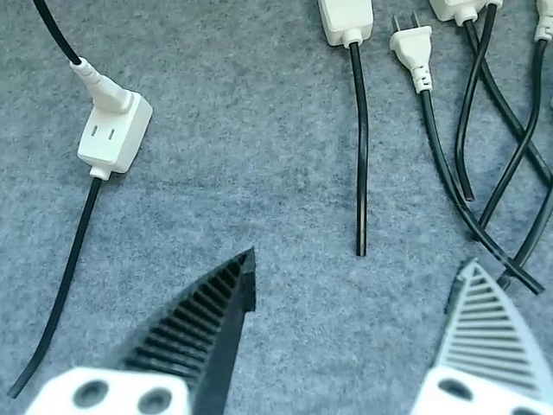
[request] please estimate depth for the plug @ (409, 43)
Answer in a sentence.
[reply] It's about 234 millimetres away.
[request] Pixel (189, 357) — depth? Tell me briefly.
[reply] Roughly 88 millimetres.
[request] depth from camera for pixel (363, 95)
Answer in a sentence.
[reply] The depth is 227 millimetres.
[request] Are the camera and pixel (308, 220) more than 89 millimetres apart?
[reply] yes
[request] What's the as-the-crow-flies distance from the plug @ (409, 43) to pixel (189, 357)? Tell me briefly.
[reply] Best guess: 220 millimetres.
